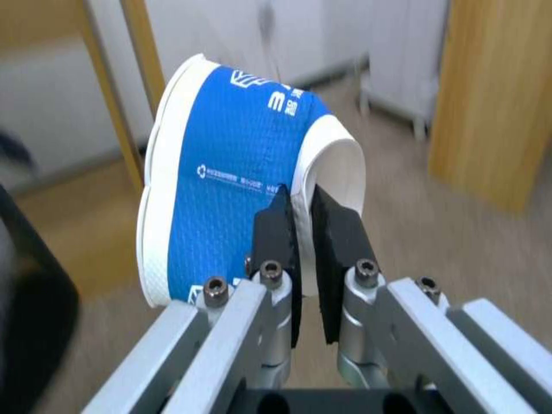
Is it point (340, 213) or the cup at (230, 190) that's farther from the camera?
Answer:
The cup at (230, 190).
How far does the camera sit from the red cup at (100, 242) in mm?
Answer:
There isn't a red cup in this view.
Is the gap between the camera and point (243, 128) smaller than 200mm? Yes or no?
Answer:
Yes.
